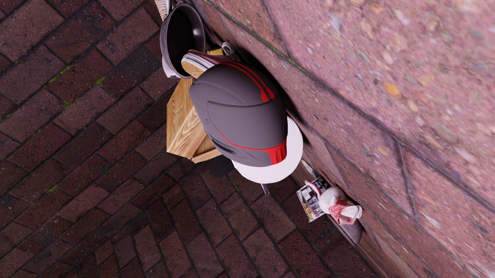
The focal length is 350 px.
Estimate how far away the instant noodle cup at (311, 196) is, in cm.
119.7
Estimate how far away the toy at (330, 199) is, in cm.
100.3
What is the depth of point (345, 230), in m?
1.218
